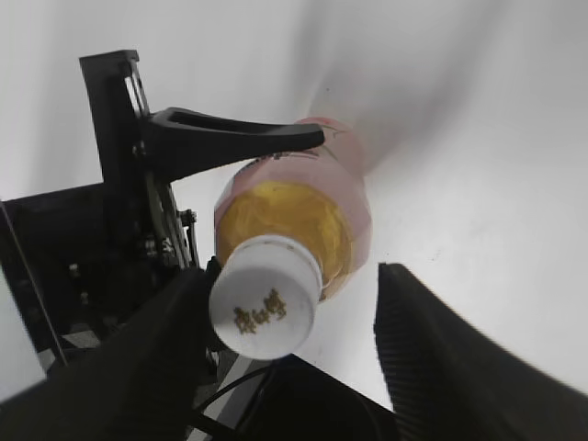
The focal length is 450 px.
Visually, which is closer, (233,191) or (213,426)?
(233,191)

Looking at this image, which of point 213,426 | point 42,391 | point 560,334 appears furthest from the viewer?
point 213,426

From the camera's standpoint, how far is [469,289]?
0.316 m

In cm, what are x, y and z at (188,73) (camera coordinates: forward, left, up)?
(37.7, 8.9, 10.9)

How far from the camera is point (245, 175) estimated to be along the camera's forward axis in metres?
0.187

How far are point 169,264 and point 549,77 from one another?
24.4 cm

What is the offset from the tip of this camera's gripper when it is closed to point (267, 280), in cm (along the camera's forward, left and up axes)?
(0.2, 0.7, 0.4)

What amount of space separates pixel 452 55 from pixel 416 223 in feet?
0.376

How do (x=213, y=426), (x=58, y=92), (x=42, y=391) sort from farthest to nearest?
(x=213, y=426), (x=58, y=92), (x=42, y=391)

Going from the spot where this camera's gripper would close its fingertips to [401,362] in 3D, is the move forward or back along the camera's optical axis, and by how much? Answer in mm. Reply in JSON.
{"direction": "back", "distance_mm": 22}

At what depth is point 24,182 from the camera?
19.39 inches

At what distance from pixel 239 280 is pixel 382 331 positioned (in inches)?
1.60

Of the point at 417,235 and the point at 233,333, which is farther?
the point at 417,235

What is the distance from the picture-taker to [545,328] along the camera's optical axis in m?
0.300

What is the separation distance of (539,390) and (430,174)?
256mm

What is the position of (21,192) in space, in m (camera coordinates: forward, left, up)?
(0.497, 0.300, 0.012)

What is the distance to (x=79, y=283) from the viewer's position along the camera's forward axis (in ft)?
0.590

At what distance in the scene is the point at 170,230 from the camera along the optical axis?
0.202 meters

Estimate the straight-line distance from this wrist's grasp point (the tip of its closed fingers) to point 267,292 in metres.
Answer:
0.007

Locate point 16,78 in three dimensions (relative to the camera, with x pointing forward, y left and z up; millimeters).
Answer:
(468, 288, 129)

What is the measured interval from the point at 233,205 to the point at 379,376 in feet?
0.812

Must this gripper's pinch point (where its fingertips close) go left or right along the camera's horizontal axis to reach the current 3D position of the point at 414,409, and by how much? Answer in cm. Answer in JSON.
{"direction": "right", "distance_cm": 2.5}

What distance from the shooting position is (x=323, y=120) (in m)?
0.323

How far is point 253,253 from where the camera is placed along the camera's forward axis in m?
0.128

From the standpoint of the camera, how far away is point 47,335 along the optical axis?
0.180 m

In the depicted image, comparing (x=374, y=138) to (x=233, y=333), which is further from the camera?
(x=374, y=138)

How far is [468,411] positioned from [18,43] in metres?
0.530
